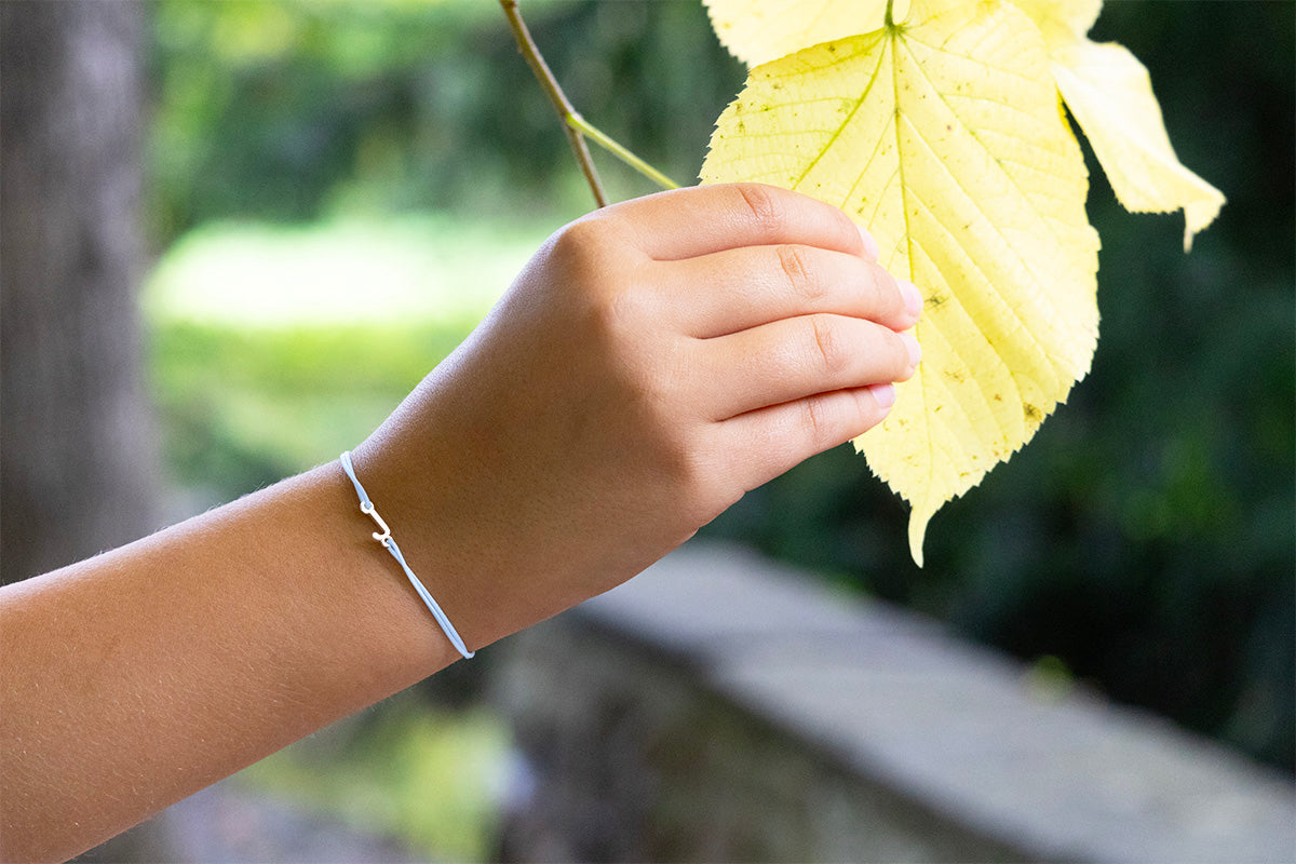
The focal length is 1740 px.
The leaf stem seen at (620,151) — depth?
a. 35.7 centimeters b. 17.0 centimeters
a
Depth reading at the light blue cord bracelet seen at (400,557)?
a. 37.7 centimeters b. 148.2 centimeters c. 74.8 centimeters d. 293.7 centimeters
a
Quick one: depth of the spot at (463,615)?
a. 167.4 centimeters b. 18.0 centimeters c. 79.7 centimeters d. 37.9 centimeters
d
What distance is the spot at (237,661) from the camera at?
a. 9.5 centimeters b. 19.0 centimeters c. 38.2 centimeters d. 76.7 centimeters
c
